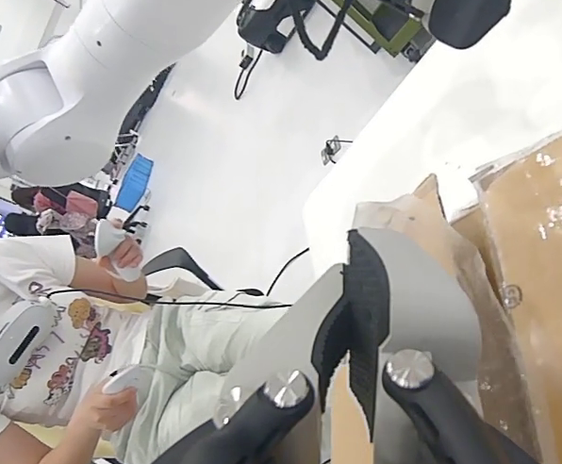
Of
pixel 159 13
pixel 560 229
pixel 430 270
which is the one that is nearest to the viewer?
pixel 430 270

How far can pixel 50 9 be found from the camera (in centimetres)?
605.8

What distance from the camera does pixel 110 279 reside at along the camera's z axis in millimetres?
1010

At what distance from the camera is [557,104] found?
0.398 meters

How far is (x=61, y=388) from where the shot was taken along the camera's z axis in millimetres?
943

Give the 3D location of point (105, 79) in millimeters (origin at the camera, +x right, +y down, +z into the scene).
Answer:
(-157, -134, 439)

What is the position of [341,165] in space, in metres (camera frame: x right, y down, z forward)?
(0.085, -0.098, 0.679)

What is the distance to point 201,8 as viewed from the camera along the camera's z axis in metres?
0.385

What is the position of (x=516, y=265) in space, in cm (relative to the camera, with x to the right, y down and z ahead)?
(9.1, 1.3, 16.5)

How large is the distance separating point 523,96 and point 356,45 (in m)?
2.041

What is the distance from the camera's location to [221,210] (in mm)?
2945

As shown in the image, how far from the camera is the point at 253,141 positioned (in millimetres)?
2934

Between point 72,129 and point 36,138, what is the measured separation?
0.031 m

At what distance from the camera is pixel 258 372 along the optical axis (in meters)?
0.088

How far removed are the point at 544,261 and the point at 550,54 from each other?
378 mm

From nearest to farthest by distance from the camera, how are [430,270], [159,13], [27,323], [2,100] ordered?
[430,270] < [159,13] < [2,100] < [27,323]

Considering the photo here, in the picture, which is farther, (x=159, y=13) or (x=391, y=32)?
(x=391, y=32)

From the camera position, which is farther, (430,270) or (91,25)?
(91,25)

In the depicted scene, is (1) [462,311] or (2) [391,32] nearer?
(1) [462,311]

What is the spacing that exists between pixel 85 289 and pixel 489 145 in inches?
33.57

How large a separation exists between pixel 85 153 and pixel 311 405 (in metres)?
0.470

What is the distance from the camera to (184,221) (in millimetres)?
3438

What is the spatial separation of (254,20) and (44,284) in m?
2.398
